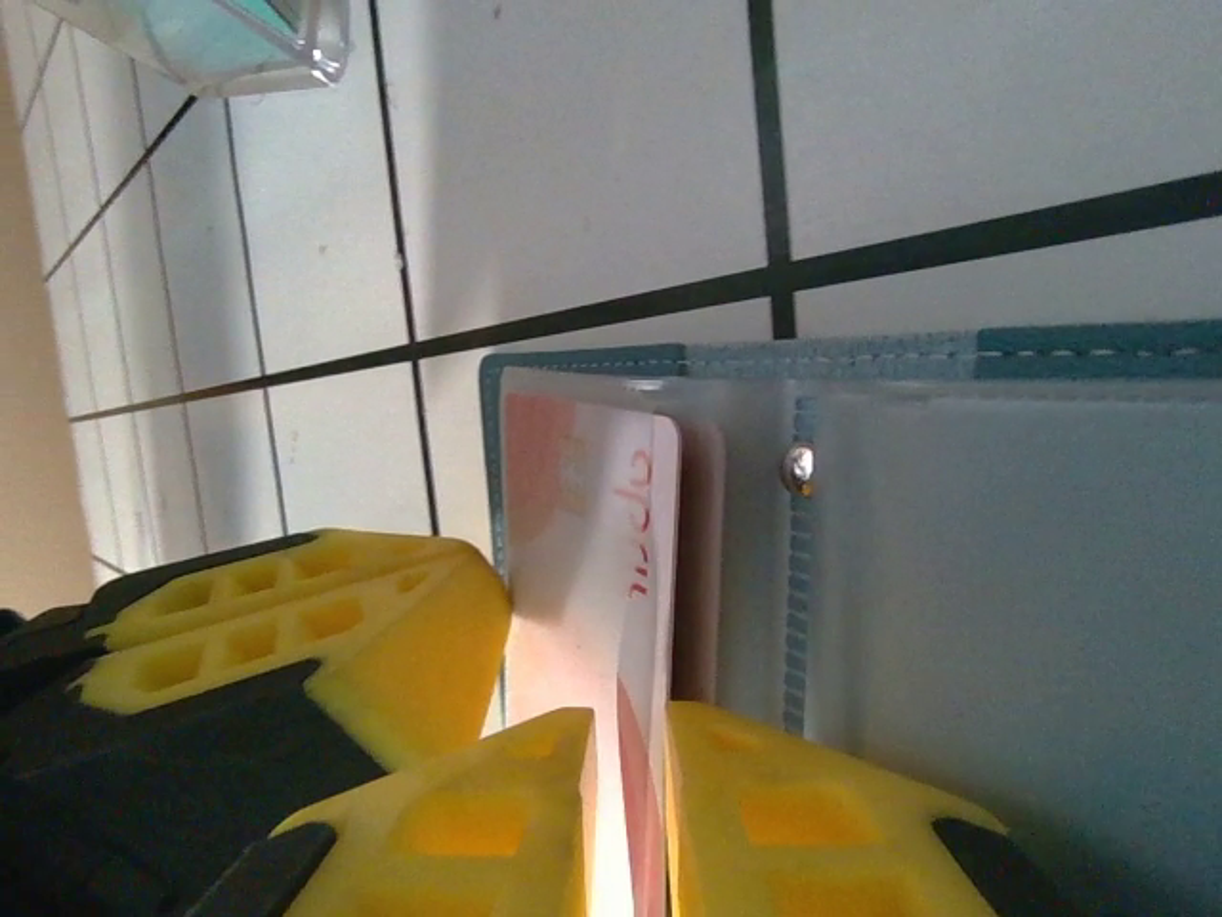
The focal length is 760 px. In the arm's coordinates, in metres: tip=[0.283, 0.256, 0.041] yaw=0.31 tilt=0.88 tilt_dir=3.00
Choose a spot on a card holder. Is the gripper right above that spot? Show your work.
Card holder: at (982, 610)
Going straight down, the gripper lands at: (739, 692)
Error right in the picture ≈ 0.033 m
Error up in the picture ≈ 0.019 m
Picture right, in the arm's axes = (cos(yaw), sin(yaw)) = (cos(0.31), sin(0.31)) = (0.952, 0.305)
Picture up, in the arm's axes = (-sin(yaw), cos(yaw)) = (-0.305, 0.952)
Move = error right × picture right + error up × picture up = 0.033 × (0.952, 0.305) + 0.019 × (-0.305, 0.952) = (0.026, 0.028) m
Target = tip + move = (0.283, 0.256) + (0.026, 0.028) = (0.309, 0.284) m
Distance to move = √(0.026² + 0.028²) = 0.038 m
Lined up (within 0.02 m)? 0.038 ≥ 0.02, so no
